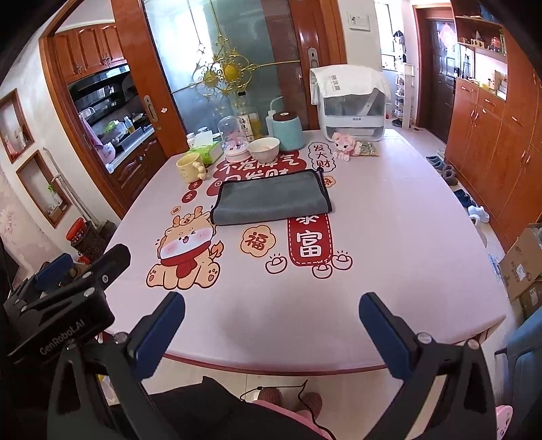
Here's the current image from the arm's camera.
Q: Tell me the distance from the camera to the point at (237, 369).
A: 30.7 centimeters
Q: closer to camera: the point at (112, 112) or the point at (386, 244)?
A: The point at (386, 244)
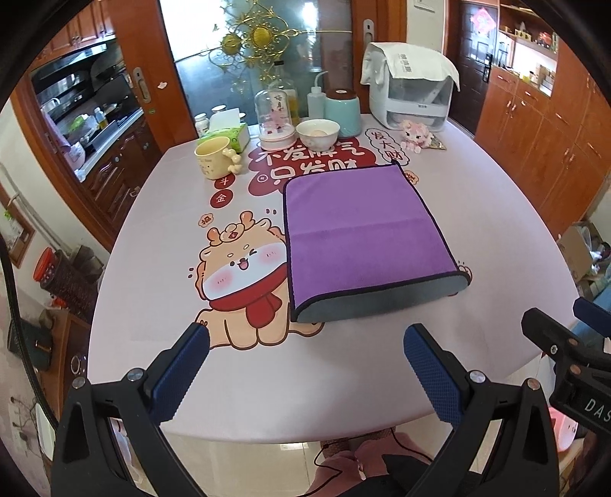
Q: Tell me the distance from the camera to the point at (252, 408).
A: 26.3 centimeters
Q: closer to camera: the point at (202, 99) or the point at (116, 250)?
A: The point at (116, 250)
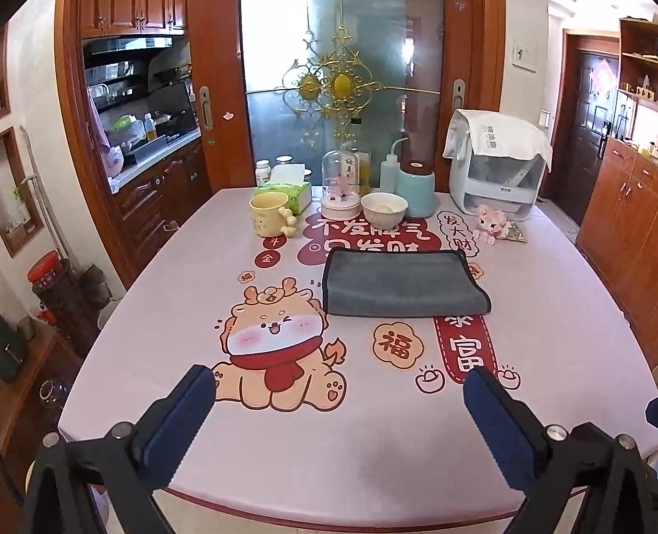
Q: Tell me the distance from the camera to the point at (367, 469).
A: 28.9 centimeters
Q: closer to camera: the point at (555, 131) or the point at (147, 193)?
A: The point at (147, 193)
